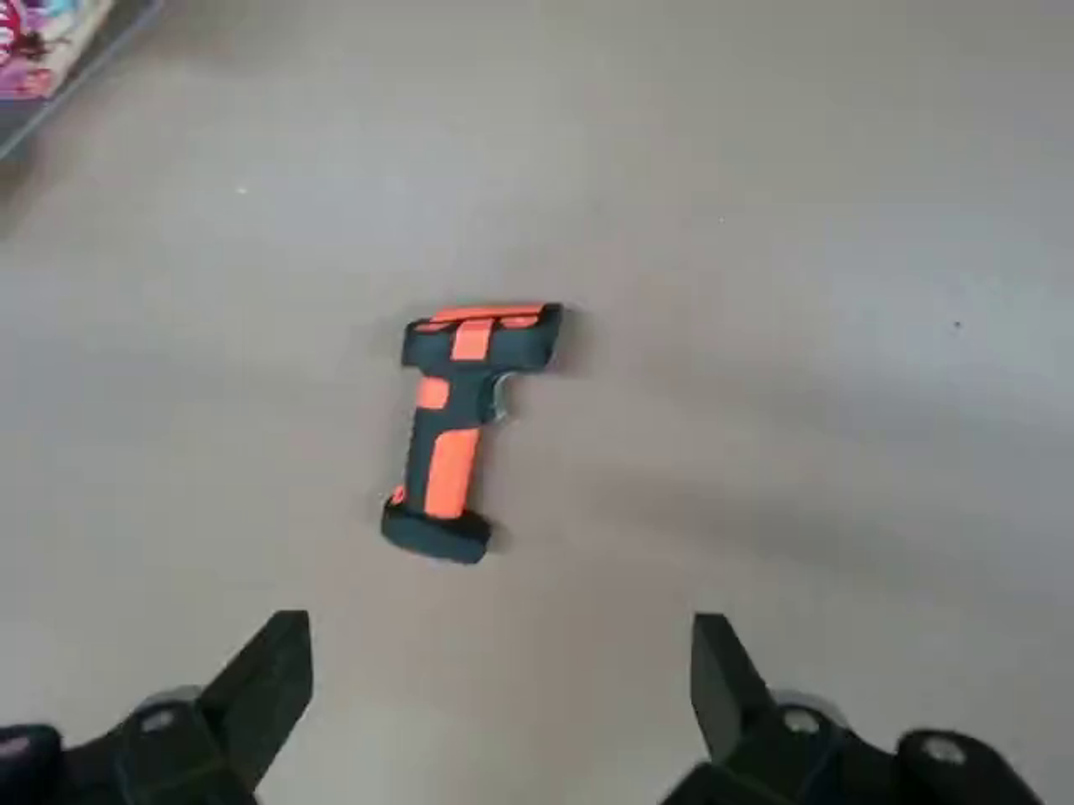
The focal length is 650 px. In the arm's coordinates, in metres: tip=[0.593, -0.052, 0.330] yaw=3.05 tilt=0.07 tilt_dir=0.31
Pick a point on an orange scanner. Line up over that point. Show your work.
Orange scanner: at (464, 351)
Going straight down, the gripper lands at: (564, 413)
Error right in the image ≈ -0.062 m
Error up in the image ≈ 0.050 m
Image right, in the arm's axes = (cos(yaw), sin(yaw)) = (cos(3.05), sin(3.05)) = (-0.996, 0.091)
Image up, in the arm's axes = (-sin(yaw), cos(yaw)) = (-0.091, -0.996)
Move = error right × image right + error up × image up = -0.062 × (-0.996, 0.091) + 0.050 × (-0.091, -0.996) = (0.057, -0.055) m
Target = tip + move = (0.593, -0.052) + (0.057, -0.055) = (0.650, -0.107) m
Length of the move = √(0.057² + (-0.055)²) = 0.079 m
Lined up to begin with (within 0.02 m)? 0.079 ≥ 0.02, so no
